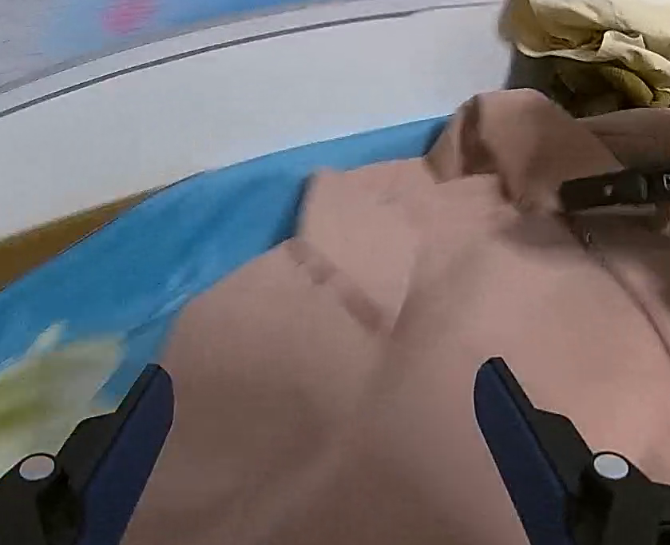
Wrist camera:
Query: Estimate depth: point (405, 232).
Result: In camera coordinates, point (405, 232) has a depth of 31.5 cm.
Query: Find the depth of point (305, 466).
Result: From the viewpoint of this photo, point (305, 466) is 20.6 cm away.
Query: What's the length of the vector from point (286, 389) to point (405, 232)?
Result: The distance separating point (286, 389) and point (405, 232) is roughly 13.6 cm.
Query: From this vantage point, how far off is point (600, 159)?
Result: The z-distance from the camera to point (600, 159) is 32.2 cm.
